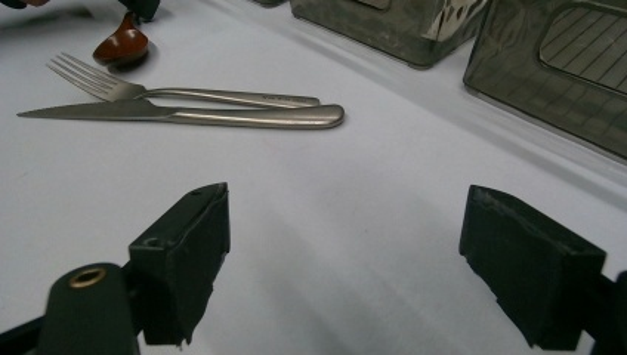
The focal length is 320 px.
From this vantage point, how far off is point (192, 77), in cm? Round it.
Somewhere near 24 cm.
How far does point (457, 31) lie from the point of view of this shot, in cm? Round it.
Approximately 22 cm.
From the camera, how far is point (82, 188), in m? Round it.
The depth is 0.18 m.
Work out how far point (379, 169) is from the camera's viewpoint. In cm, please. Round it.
Roughly 17 cm from the viewpoint.
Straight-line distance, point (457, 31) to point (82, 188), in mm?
About 258 mm, straight-line.
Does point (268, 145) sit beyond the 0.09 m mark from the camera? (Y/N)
Y
